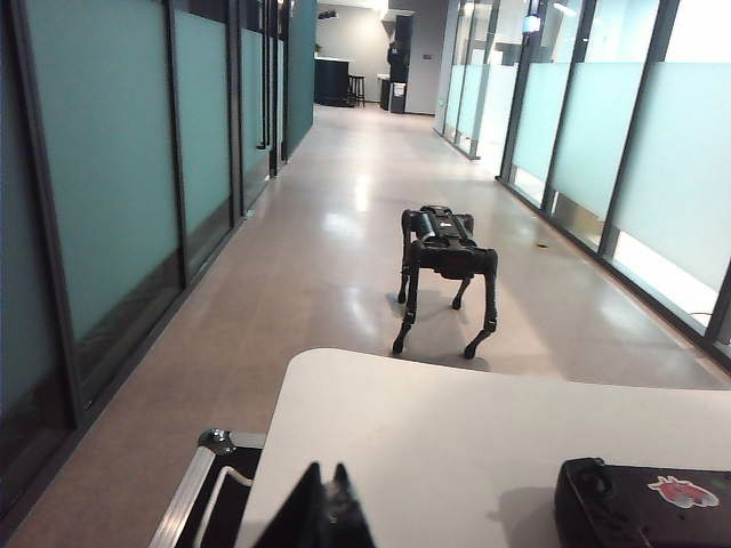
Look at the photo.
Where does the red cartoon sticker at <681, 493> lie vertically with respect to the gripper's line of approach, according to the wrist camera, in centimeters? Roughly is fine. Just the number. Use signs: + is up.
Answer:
-27
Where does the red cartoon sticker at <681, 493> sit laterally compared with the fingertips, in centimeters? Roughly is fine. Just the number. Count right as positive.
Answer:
+25
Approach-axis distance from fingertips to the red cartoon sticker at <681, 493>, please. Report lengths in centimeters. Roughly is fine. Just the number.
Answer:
21
